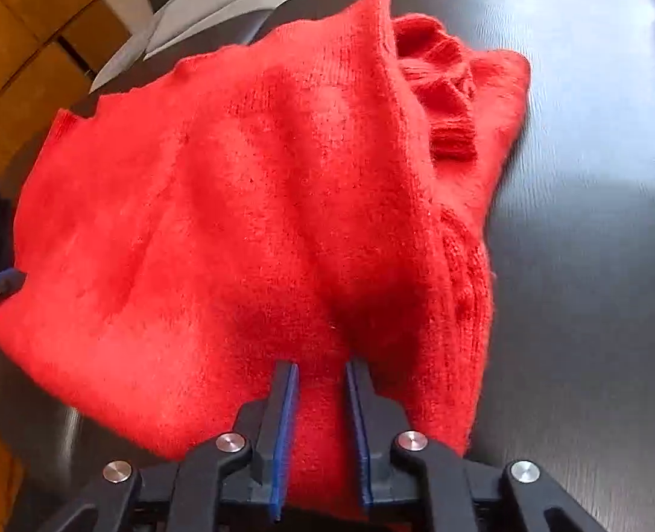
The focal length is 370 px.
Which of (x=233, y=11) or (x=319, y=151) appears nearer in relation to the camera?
(x=319, y=151)

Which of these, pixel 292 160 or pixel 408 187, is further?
pixel 292 160

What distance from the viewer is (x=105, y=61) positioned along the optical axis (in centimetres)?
111.3

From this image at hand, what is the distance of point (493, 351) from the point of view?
12.4 centimetres

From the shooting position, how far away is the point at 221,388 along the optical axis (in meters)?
0.130

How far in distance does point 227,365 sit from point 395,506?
0.284ft

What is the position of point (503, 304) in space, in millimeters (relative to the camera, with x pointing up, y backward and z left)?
(-15, -131, -67)

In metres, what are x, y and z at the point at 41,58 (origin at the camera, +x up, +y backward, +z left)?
(0.737, -0.863, 0.996)

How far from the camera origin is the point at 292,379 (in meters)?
0.110

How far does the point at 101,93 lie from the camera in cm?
49.5

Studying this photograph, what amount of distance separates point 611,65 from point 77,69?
1501 millimetres

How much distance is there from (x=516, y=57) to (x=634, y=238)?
12.7 centimetres

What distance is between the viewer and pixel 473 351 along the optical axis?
0.112m

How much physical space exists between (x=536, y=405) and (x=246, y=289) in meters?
0.113

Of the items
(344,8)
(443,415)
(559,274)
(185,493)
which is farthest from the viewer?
(344,8)

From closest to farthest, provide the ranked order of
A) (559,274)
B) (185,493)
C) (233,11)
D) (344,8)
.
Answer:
(185,493)
(559,274)
(344,8)
(233,11)

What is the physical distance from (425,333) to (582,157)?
0.129 meters

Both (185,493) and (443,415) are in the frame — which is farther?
(443,415)

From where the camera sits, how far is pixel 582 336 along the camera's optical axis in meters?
0.113

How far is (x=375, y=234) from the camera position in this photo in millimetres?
116

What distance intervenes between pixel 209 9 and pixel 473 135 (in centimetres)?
76.0

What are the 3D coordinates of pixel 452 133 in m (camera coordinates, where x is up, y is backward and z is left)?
(0.059, -0.151, -0.055)

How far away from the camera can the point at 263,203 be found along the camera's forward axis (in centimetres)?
13.8
